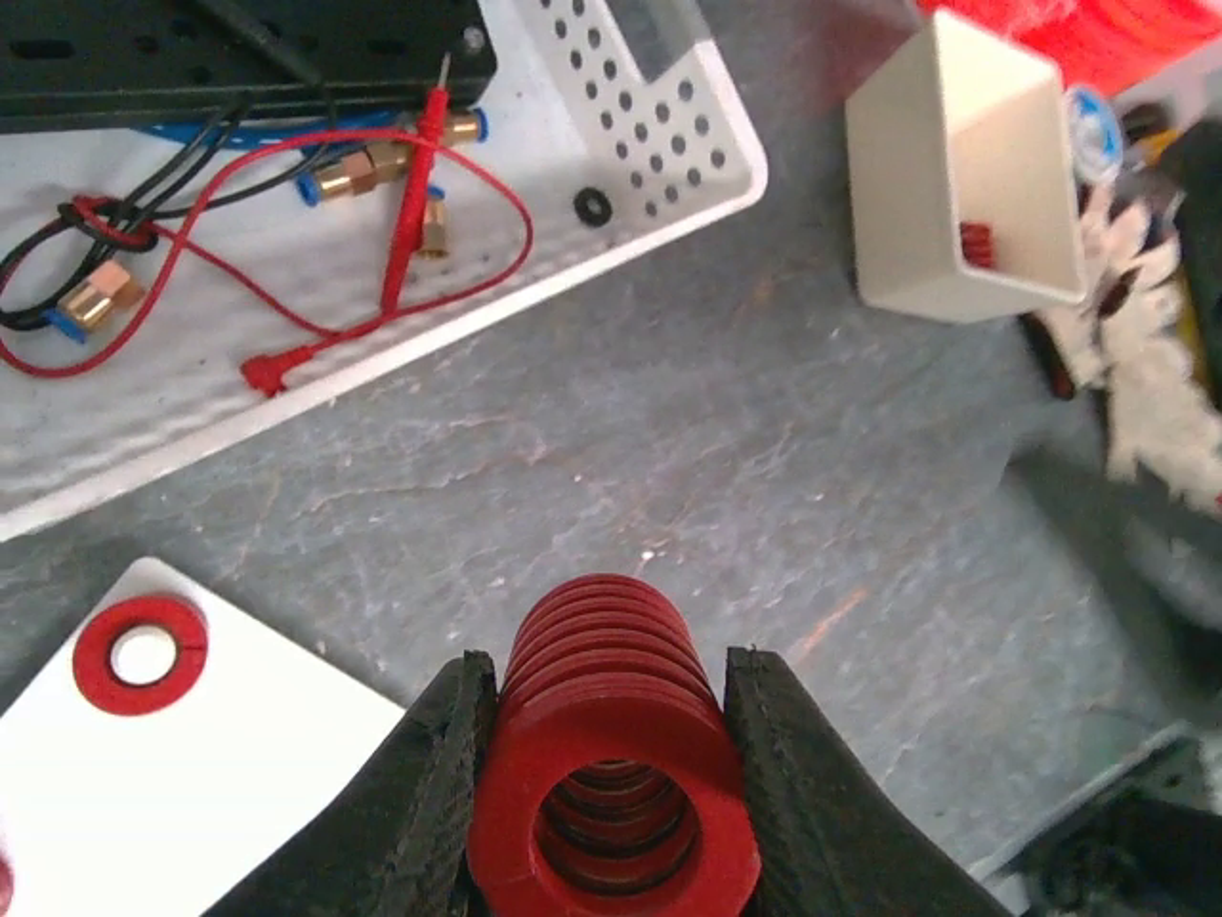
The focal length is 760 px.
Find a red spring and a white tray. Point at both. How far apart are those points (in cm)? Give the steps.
Red spring: at (608, 797), depth ~ 9.6 cm
White tray: at (90, 438), depth ~ 24.5 cm
Difference in the image plane ~ 18.3 cm
Depth difference = 24.5 - 9.6 = 14.9 cm
Distance = sqrt(difference in the image plane**2 + depth difference**2) = sqrt(18.3**2 + 14.9**2) = 23.6 cm
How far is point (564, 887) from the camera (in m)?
0.09
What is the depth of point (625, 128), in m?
0.33
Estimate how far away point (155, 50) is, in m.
0.24
